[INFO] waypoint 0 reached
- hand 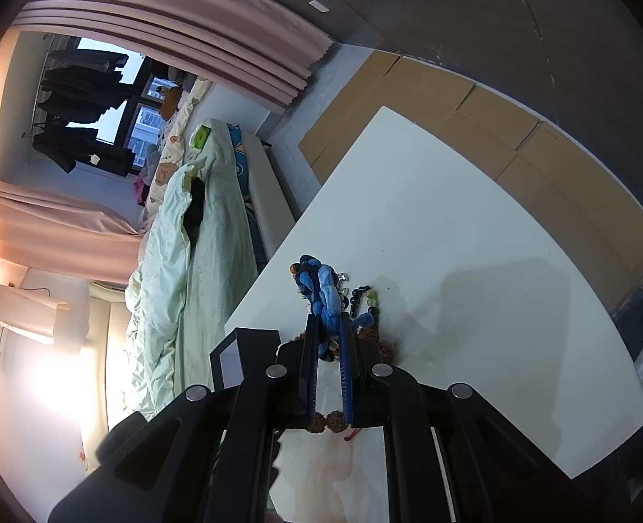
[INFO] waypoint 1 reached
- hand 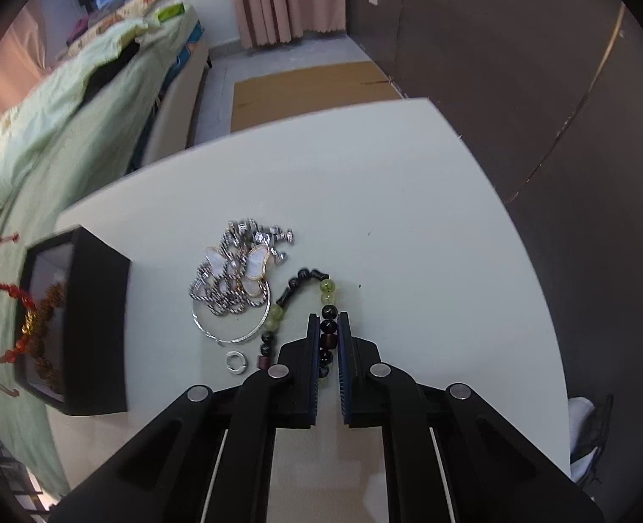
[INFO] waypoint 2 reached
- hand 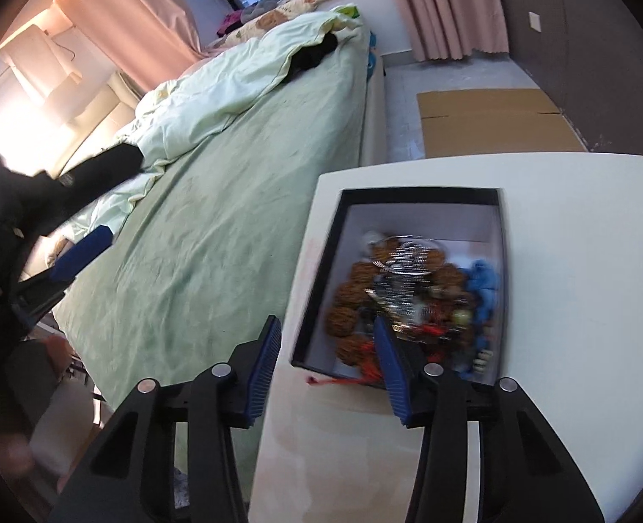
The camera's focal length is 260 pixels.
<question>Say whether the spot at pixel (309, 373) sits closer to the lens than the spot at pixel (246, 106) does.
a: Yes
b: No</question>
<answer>a</answer>
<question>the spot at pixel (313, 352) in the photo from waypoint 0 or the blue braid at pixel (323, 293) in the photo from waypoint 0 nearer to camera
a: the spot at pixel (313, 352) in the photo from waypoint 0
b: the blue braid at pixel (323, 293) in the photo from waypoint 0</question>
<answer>a</answer>
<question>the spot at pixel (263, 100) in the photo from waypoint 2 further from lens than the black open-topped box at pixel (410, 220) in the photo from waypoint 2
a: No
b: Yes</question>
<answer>b</answer>
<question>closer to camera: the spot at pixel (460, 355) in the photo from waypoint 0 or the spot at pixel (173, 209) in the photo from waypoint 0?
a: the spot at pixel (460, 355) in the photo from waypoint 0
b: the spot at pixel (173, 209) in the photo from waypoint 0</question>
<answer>a</answer>
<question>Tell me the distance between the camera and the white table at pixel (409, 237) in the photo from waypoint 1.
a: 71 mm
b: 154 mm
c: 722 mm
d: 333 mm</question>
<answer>b</answer>
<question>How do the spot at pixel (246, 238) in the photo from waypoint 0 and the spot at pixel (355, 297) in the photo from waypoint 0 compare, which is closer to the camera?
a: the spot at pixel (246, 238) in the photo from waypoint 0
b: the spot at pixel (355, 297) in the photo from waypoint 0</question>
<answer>b</answer>
